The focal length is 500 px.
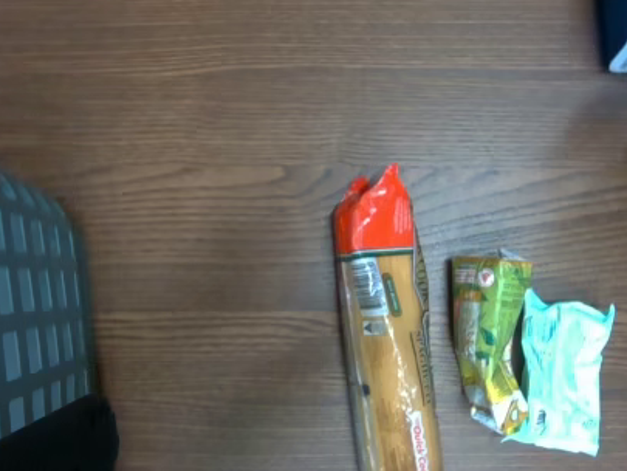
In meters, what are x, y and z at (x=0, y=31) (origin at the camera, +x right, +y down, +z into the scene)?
(-0.264, -0.174, 0.464)

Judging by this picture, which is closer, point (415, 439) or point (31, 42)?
point (415, 439)

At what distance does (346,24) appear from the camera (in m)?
0.448

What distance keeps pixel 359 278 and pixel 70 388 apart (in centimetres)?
21.2

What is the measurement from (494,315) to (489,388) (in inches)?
2.10

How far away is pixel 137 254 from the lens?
44.0 centimetres

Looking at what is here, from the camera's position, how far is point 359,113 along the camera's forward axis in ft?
1.443

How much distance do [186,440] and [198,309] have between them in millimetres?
108

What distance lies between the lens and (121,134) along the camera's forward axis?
1.477ft

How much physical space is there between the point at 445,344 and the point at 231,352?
18.0 cm

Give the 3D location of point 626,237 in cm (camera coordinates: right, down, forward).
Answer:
(27.8, 0.2, 41.6)

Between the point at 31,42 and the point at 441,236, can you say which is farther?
the point at 31,42

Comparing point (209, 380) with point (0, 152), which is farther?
point (0, 152)

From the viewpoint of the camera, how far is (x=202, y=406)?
1.395ft

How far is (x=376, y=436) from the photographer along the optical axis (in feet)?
1.239

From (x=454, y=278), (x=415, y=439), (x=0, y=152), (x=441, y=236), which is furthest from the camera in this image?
(x=0, y=152)

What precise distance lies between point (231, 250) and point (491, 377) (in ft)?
0.764

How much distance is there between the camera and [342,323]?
1.390ft

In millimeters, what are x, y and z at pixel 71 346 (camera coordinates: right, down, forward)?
(-167, 78, 370)

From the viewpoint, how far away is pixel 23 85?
459mm

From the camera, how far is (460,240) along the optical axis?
0.425m

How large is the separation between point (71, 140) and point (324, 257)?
0.235 meters

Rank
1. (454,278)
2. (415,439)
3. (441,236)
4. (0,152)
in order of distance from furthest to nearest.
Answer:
(0,152) > (441,236) > (454,278) > (415,439)
